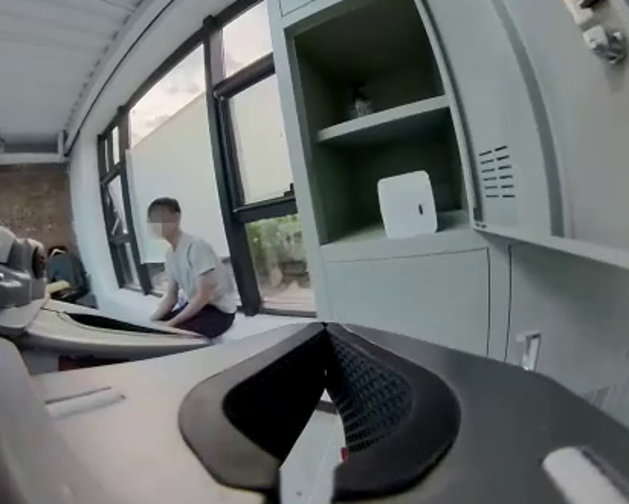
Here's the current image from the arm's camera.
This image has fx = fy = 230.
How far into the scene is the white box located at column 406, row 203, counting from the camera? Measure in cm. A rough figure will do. 32 cm.
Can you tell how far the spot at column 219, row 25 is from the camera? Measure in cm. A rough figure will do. 110 cm.
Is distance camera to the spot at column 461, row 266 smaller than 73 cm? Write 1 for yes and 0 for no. 1
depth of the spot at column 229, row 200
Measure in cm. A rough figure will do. 132 cm.
